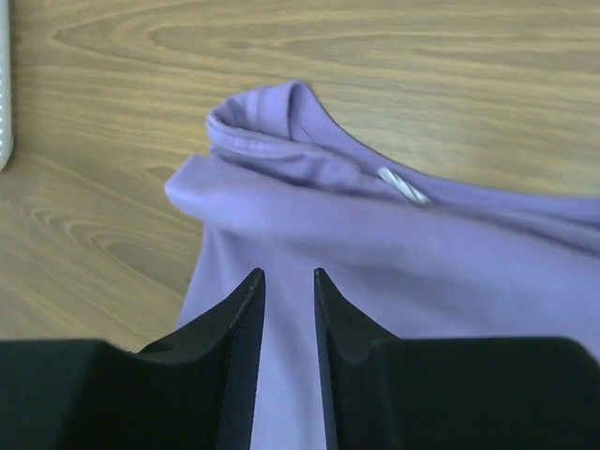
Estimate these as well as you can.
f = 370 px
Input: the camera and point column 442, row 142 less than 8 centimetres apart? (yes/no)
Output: No
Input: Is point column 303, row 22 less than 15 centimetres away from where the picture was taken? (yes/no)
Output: No
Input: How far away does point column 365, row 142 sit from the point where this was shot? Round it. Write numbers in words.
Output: Nineteen centimetres
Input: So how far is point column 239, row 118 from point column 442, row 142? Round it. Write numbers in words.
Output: Eleven centimetres
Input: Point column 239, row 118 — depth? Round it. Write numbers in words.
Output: Twenty-one centimetres
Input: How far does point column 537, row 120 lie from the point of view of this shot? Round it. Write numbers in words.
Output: Fifteen centimetres
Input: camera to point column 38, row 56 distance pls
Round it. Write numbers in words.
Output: Thirty-two centimetres
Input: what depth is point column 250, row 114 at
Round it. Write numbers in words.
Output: Twenty-one centimetres
